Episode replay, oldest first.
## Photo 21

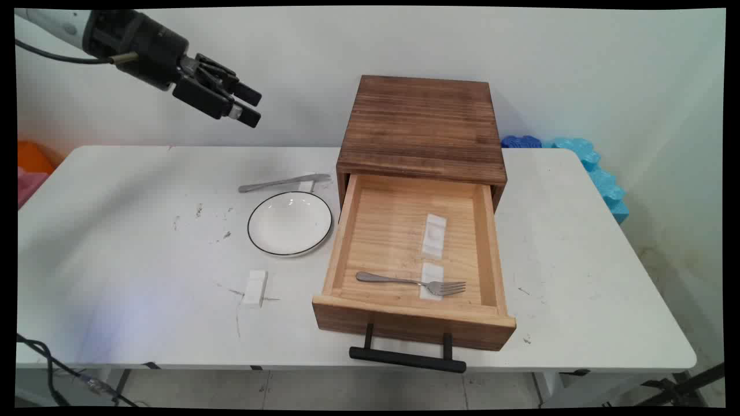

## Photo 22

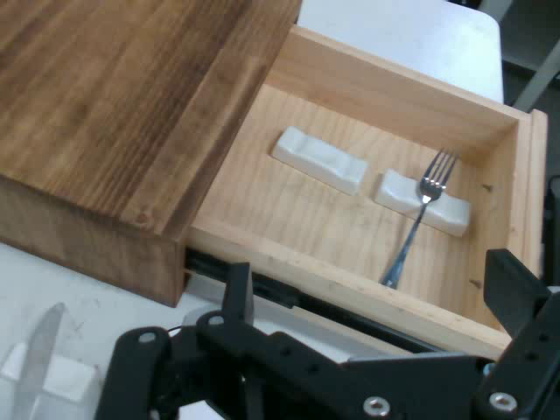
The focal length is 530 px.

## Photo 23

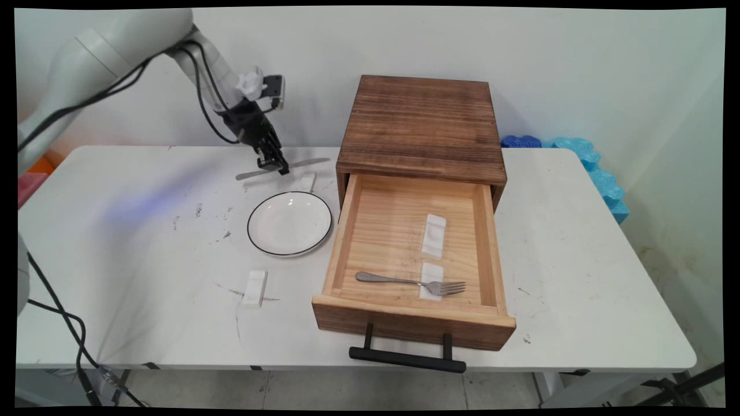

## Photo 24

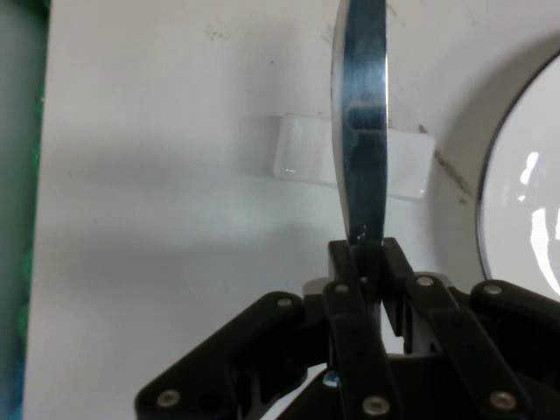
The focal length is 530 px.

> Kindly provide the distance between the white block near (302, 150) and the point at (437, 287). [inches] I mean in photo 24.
4.8
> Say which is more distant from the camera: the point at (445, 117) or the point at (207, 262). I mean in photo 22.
point at (445, 117)
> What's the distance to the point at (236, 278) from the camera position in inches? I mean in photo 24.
10.8
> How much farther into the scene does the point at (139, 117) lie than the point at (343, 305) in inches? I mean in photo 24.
5.5
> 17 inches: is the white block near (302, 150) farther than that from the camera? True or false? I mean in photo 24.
false
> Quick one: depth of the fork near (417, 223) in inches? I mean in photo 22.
23.1
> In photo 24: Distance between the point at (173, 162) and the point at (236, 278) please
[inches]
2.7
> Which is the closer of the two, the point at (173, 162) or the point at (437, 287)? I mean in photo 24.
point at (437, 287)
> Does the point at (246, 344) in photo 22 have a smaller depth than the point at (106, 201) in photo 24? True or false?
true
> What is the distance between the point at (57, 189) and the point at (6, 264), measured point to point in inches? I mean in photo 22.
5.8
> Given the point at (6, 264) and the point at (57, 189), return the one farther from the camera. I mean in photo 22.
point at (6, 264)
